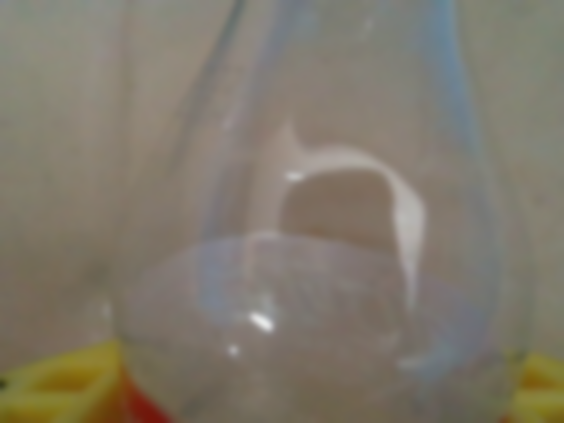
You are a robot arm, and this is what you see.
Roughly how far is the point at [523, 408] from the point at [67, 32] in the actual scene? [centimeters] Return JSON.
{"answer_cm": 39.4}
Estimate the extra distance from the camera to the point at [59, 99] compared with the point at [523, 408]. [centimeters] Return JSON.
{"answer_cm": 25.5}
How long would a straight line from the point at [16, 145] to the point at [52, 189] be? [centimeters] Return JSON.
{"answer_cm": 5.2}
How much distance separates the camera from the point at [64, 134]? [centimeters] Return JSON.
{"answer_cm": 30.9}
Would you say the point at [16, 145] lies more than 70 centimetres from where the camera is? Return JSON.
{"answer": false}
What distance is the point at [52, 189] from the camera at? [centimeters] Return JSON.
{"answer_cm": 29.3}
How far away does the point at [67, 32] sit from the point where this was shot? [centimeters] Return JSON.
{"answer_cm": 30.6}
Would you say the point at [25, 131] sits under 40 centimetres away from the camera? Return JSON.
{"answer": true}
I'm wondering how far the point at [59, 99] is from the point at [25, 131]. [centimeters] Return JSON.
{"answer_cm": 4.0}
